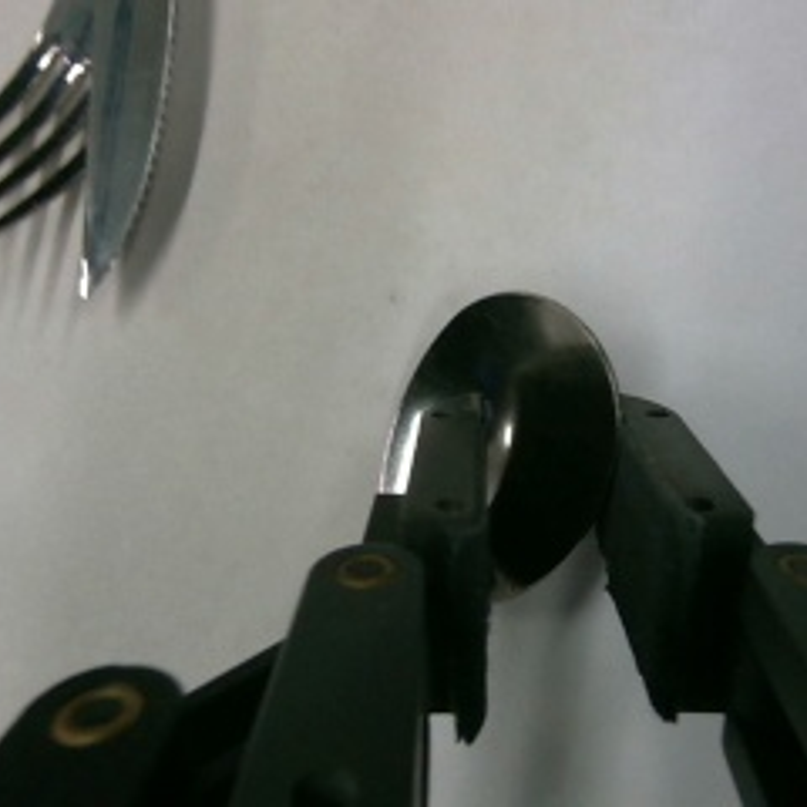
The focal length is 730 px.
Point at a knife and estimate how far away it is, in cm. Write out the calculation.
Pixel: (126, 75)
Opposite edges: (90, 145), (157, 151)
Apparent span = √((157 - 90)² + (151 - 145)²) = 67 px
True span ≈ 1.1 cm
Distance = focal length × true span / apparent span = 730 × 1.1 / 67 = 12.0 cm
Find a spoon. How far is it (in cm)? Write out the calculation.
Pixel: (516, 354)
Opposite edges: (424, 356), (600, 512)
Apparent span = √((600 - 424)² + (512 - 356)²) = 235 px
True span ≈ 3.1 cm
Distance = focal length × true span / apparent span = 730 × 3.1 / 235 = 9.6 cm
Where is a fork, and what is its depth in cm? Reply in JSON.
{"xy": [45, 89], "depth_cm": 12.6}
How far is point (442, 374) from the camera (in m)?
0.096
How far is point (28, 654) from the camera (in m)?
0.123
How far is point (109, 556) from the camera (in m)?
0.123
